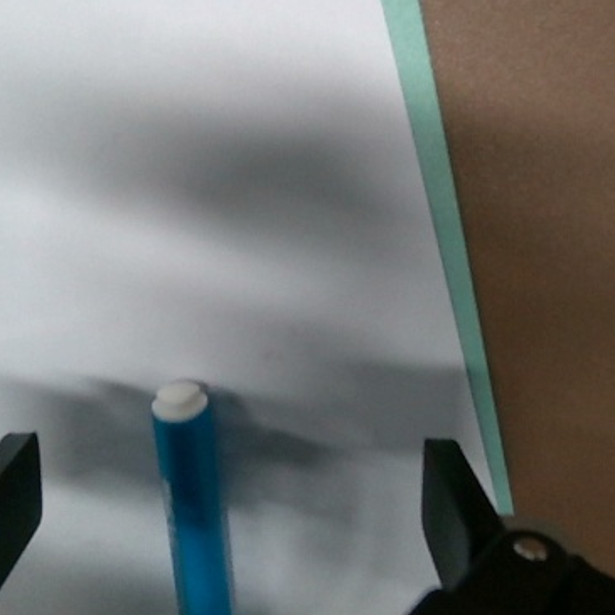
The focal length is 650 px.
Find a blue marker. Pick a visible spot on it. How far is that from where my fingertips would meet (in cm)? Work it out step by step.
Where the fingertips would meet: pixel (237, 454), depth ≈ 16.4 cm
Blue marker: pixel (192, 509), depth ≈ 18.0 cm
Forward = object depth - fingertip depth = 18.0 - 16.4 = 1.6 cm
Right of the fingertips ≈ -1.4 cm
Down from the fingertips ≈ 2.1 cm
Total distance = √(forward² + right² + down²) = √(1.6² + (-1.4)² + 2.1²) = 3.0 cm
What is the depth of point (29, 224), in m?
0.18
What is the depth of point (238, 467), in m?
0.19
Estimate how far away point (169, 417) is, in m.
0.17
